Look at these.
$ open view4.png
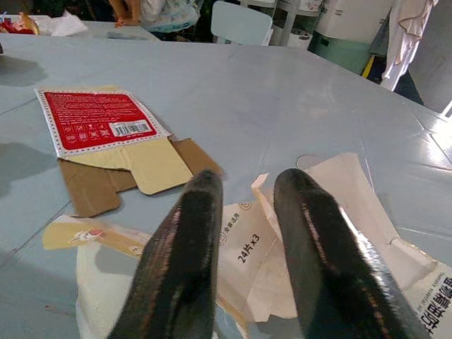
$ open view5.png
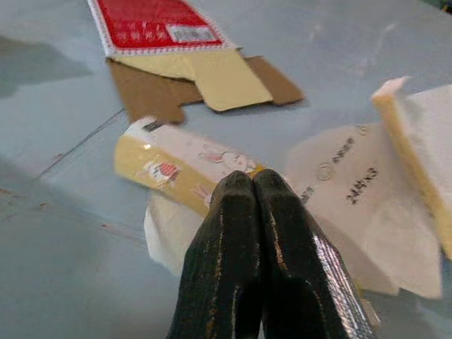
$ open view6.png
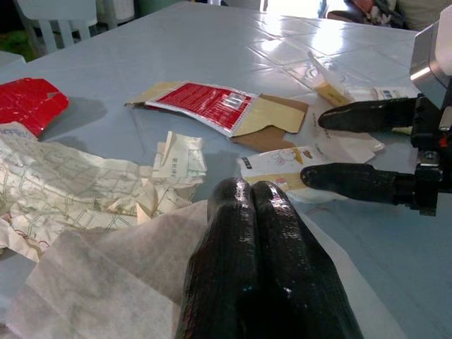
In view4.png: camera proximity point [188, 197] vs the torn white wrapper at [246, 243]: Point [188, 197].
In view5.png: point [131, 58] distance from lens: 7 inches.
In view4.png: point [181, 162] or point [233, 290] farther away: Point [181, 162].
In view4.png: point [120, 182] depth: 8 inches.
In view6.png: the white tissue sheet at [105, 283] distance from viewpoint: 4 inches.
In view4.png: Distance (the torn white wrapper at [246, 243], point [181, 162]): 4 inches.
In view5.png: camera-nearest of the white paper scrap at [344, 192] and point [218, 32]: The white paper scrap at [344, 192].
